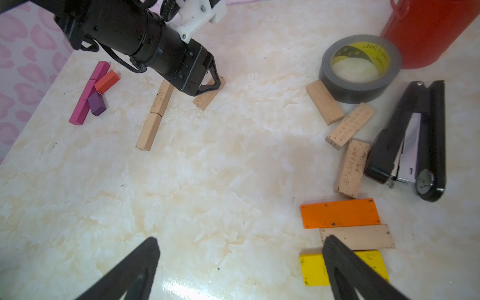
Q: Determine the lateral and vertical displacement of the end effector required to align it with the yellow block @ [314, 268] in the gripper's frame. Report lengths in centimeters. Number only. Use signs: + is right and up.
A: [9.1, -12.2]
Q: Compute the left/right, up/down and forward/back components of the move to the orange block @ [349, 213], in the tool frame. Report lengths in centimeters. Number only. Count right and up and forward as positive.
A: [14.1, -7.5, 9.8]
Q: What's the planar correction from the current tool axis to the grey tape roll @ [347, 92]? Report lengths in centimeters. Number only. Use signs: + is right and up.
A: [16.7, 4.7]
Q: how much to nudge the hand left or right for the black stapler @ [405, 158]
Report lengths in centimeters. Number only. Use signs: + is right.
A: 21.0
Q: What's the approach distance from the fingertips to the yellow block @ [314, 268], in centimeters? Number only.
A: 6.1
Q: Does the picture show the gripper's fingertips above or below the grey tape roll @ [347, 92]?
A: below
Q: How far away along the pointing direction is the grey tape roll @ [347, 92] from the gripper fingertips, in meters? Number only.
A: 0.208
